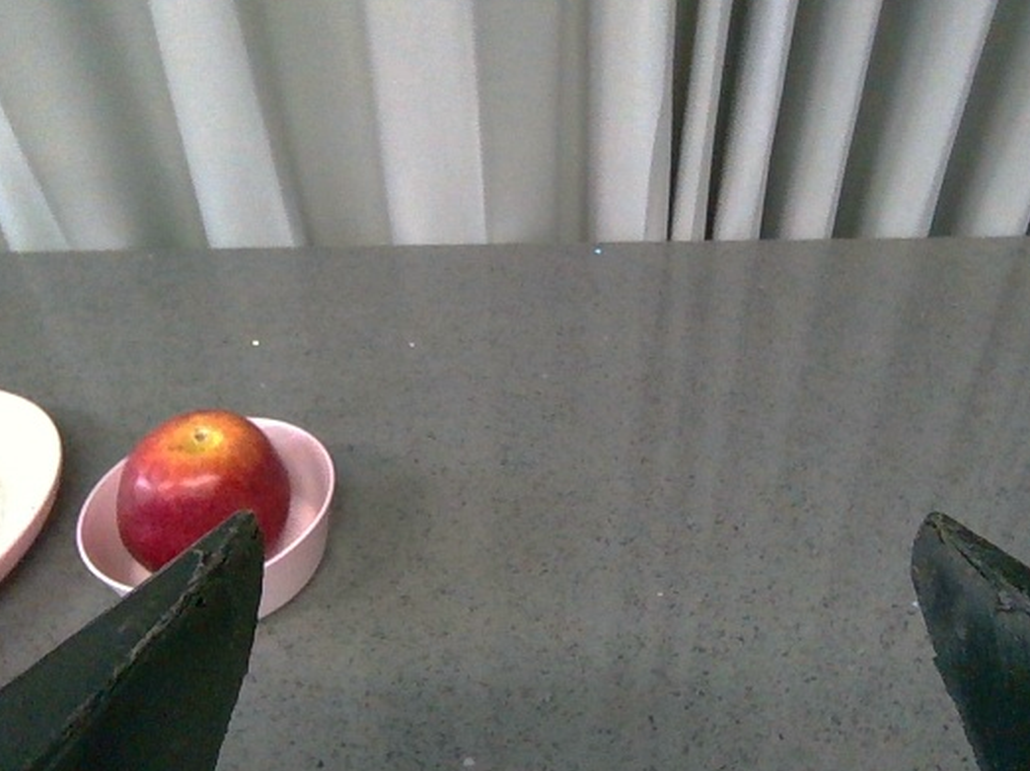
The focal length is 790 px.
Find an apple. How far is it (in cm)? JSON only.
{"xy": [204, 466], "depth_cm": 35.5}
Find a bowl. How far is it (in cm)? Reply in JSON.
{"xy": [293, 564], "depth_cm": 37.1}
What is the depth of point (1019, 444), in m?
0.485
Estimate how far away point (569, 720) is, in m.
0.332
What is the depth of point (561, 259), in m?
0.727
